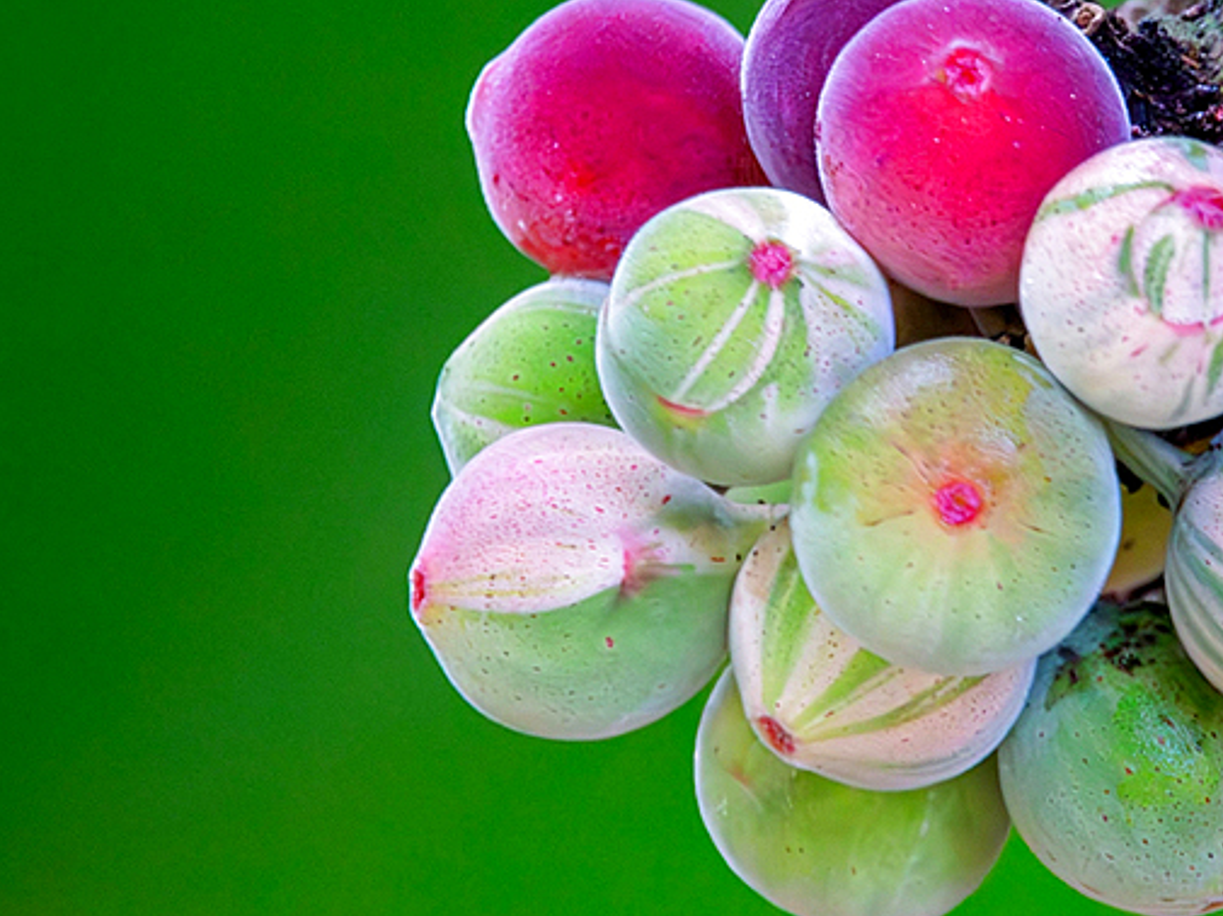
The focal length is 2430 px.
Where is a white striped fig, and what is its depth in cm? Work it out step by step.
Location: (577, 582)
Endpoints: (412, 590), (737, 575)
Size in the image = sqrt((737 - 412)**2 + (590 - 575)**2) = 325 px
True size ~ 2.9 cm
Distance = focal length * true size / size in the image = 2430 * 2.9 / 325 = 21.7 cm
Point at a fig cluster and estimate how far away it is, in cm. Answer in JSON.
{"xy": [926, 451], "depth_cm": 19.8}
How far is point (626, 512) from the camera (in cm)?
21.9
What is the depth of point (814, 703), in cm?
20.8
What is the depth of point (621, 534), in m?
0.22
